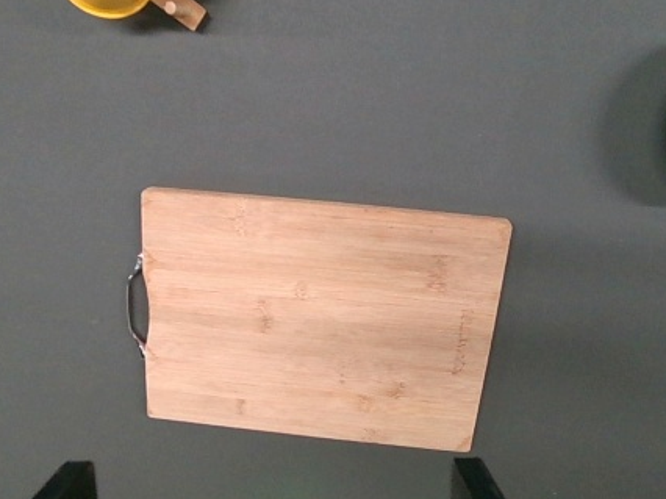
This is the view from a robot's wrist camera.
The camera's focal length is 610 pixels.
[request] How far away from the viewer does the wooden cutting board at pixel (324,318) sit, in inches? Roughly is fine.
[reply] 22 in.
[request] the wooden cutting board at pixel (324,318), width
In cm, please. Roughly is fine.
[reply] 33 cm.
